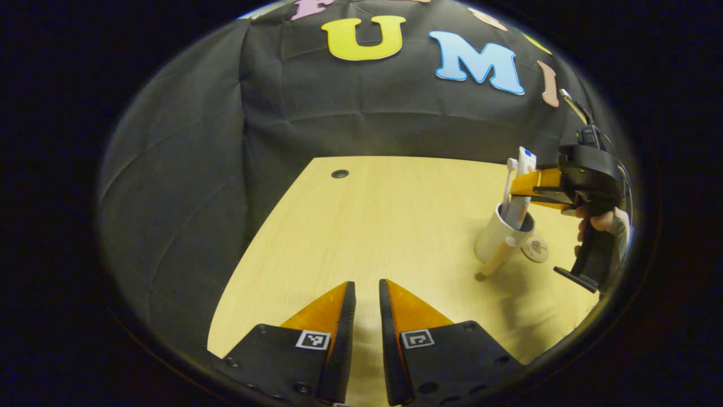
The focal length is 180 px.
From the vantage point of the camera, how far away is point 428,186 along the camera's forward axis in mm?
511

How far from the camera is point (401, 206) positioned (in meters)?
0.44

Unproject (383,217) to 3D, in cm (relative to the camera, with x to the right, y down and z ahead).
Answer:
(5.1, 2.6, 41.6)

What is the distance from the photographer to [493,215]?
26.8cm

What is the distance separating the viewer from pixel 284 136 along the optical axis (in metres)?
0.75

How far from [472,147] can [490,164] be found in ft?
0.41

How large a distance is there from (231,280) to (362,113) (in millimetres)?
752

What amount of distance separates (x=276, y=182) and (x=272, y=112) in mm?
440

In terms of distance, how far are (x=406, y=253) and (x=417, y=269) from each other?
4.5cm

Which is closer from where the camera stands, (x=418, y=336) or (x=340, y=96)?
(x=418, y=336)

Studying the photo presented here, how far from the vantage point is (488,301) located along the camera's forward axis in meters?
0.21

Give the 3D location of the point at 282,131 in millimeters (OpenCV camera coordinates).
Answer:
(-376, -408, 735)

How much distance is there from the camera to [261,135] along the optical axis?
0.76 metres

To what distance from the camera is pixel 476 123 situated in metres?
0.55

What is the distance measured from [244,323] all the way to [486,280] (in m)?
0.44

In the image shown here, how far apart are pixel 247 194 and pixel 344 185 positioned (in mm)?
661

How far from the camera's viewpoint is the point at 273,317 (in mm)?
221

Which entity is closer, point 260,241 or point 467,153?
point 260,241

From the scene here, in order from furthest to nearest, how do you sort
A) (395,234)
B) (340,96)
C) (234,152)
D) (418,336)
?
1. (234,152)
2. (340,96)
3. (395,234)
4. (418,336)

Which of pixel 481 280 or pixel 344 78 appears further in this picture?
pixel 344 78

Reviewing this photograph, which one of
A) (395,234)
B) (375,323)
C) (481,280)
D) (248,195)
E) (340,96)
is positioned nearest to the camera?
(375,323)

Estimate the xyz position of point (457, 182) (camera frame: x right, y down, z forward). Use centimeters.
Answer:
(31.0, -9.2, 52.2)

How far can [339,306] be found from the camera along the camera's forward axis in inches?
4.13
